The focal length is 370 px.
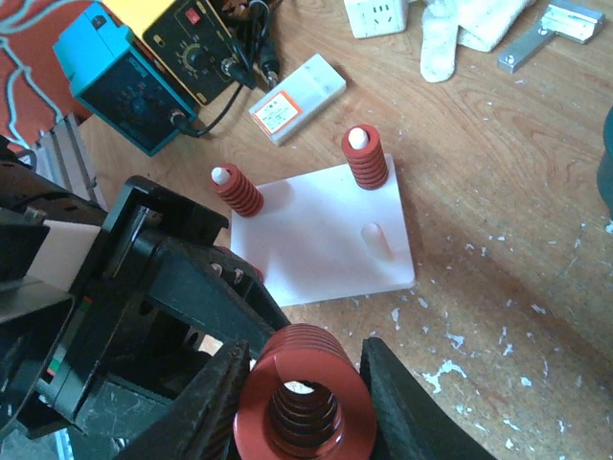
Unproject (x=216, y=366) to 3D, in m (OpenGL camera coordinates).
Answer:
(-0.017, -0.028, -0.075)

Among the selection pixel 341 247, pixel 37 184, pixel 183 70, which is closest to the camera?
pixel 37 184

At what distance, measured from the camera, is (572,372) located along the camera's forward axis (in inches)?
9.18

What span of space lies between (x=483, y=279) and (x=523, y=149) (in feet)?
0.39

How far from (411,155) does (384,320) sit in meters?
0.15

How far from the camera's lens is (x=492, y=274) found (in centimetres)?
27.3

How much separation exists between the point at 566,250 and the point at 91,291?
294 mm

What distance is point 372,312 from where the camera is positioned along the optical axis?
293 mm

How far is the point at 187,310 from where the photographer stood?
0.12m

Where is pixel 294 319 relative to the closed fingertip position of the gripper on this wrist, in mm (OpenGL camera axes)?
(-8, -44, -217)

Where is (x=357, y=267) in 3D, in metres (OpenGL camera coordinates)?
(0.043, -0.032, -0.297)

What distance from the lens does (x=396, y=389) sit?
65 millimetres

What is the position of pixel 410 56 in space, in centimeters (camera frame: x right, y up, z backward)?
(11.2, 18.0, -38.8)

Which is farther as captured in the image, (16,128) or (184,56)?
(16,128)

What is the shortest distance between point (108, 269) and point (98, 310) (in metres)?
0.01

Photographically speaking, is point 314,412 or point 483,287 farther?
point 483,287

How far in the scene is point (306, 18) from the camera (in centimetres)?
47.7

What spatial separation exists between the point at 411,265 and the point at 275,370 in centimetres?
22.5

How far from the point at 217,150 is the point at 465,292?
304 mm

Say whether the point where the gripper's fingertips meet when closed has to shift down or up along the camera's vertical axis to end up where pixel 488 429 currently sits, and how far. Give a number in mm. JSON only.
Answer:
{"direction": "down", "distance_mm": 96}

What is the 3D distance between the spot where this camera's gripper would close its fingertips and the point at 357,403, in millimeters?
23

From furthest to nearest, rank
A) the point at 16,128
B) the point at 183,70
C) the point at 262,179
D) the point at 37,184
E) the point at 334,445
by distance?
the point at 16,128 → the point at 183,70 → the point at 262,179 → the point at 37,184 → the point at 334,445

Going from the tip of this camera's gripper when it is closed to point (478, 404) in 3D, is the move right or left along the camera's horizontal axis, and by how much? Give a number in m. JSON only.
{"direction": "right", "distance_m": 0.115}

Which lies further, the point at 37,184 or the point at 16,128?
the point at 16,128

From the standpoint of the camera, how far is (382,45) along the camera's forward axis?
0.41 metres

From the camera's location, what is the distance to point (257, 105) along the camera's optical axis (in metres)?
0.39

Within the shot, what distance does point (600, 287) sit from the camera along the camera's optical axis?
246 mm
